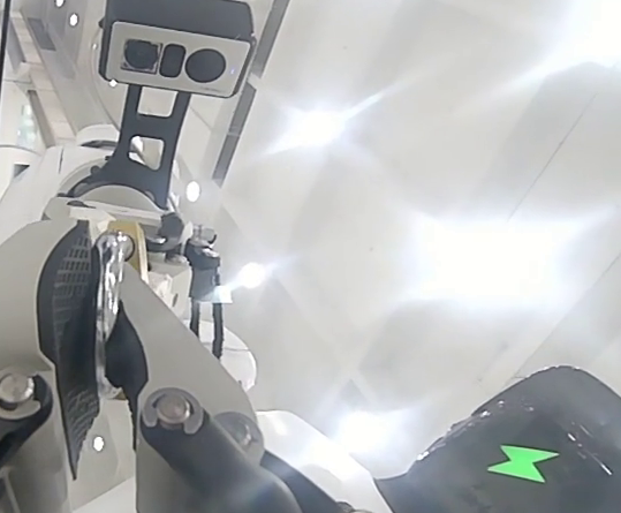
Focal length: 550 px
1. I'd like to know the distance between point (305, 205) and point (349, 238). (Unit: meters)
Around 0.55 metres
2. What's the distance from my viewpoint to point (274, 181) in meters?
Around 5.43 metres
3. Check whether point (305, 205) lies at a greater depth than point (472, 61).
Yes
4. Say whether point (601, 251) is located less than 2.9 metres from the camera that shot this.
No
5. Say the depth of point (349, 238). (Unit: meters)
Around 4.91 metres
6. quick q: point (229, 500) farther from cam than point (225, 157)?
No
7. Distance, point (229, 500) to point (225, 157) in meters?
Around 6.04 metres
